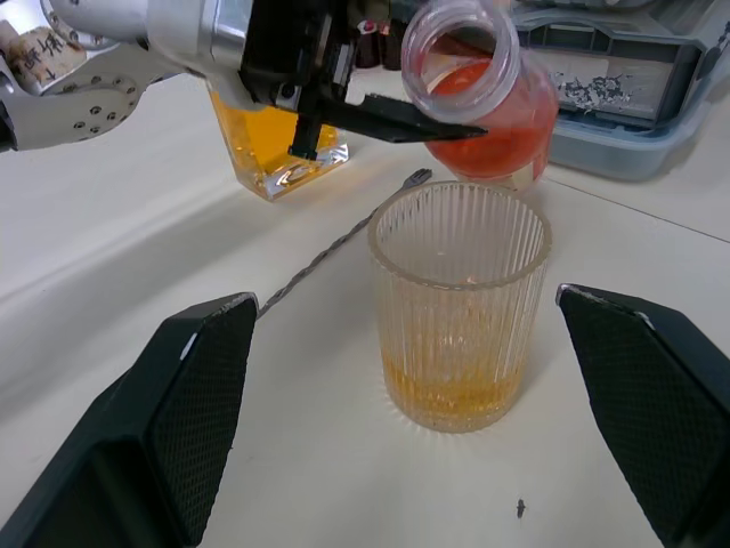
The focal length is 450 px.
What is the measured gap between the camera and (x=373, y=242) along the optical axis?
0.168 m

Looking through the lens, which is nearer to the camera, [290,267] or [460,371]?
[460,371]

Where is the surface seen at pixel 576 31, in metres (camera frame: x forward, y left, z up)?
(0.325, -0.158, 0.177)

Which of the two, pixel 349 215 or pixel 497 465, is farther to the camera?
pixel 349 215

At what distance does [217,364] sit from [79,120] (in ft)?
0.735

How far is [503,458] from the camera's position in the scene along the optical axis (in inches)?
7.73

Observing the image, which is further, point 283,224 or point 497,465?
point 283,224

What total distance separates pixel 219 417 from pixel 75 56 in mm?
209

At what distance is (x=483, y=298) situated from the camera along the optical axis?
0.489 feet

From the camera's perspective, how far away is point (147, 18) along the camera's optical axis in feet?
0.608

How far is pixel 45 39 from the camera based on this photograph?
0.660 feet

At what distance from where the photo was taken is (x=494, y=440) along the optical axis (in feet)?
0.666

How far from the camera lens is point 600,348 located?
0.285 ft

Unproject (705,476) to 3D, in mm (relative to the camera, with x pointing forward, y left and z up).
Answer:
(62, -48, -29)

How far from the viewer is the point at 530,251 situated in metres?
0.178

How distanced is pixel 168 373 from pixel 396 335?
4.96 inches

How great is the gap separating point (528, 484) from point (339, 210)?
0.737 ft
